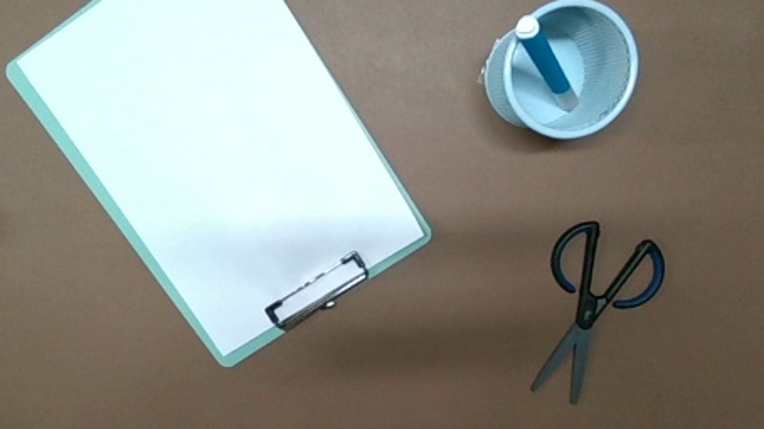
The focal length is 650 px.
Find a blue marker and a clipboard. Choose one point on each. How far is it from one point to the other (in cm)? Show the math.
Blue marker: at (529, 31), depth ≈ 40.6 cm
Clipboard: at (184, 91), depth ≈ 52.8 cm
Gap in the image plane ≈ 25.3 cm
Depth gap = 52.8 - 40.6 = 12.2 cm
Total distance = sqrt(gap in the image plane^2 + depth gap^2) = sqrt(25.3^2 + 12.2^2) = 28.1 cm
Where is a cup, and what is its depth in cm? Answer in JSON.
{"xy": [591, 41], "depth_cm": 47.7}
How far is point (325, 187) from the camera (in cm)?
54.4
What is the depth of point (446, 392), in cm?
58.7
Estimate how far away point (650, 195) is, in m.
0.545
